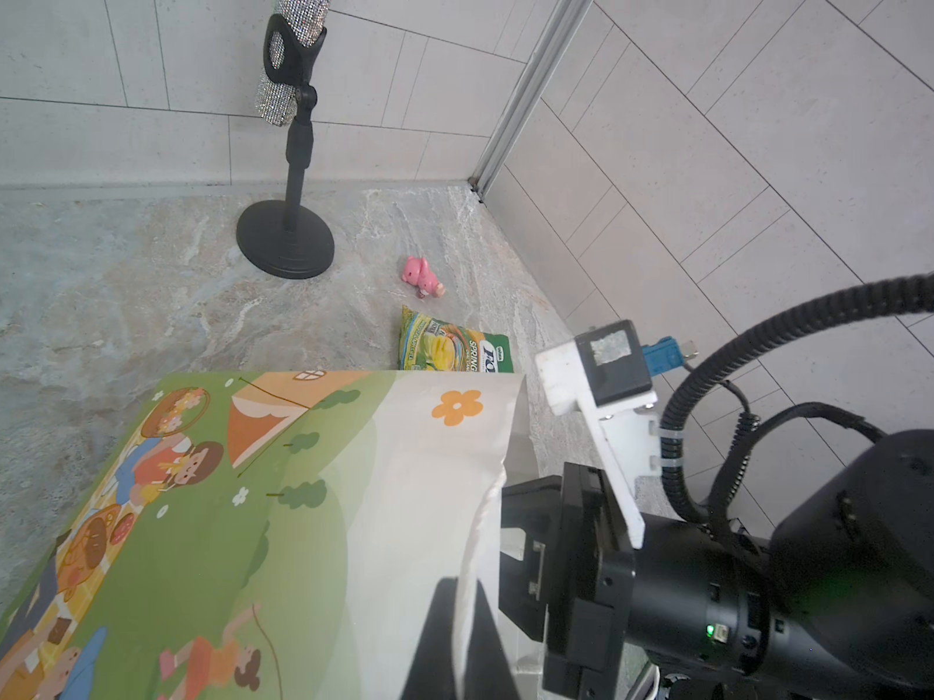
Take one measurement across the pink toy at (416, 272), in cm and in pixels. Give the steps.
Real span ≈ 6.0 cm
Endpoints: (407, 259), (432, 295)
Apparent span = √((432 − 407)² + (295 − 259)²) = 44 px
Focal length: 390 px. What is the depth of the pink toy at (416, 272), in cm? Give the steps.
Distance from the camera = focal length × real span / apparent span = 390 × 6.0 / 44 = 53.2 cm
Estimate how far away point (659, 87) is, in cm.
53.7
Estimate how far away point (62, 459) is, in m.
0.307
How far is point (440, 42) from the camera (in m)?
0.533
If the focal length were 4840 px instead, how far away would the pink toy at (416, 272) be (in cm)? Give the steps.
Distance from the camera = focal length × real span / apparent span = 4840 × 6.0 / 44 = 660.0 cm
